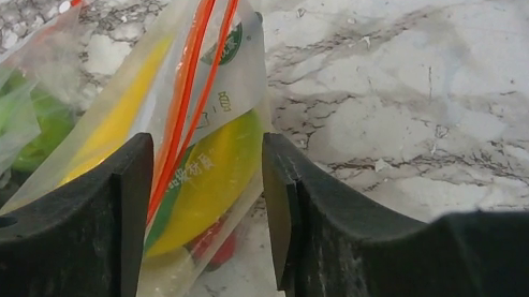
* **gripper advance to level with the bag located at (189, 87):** 32 mm
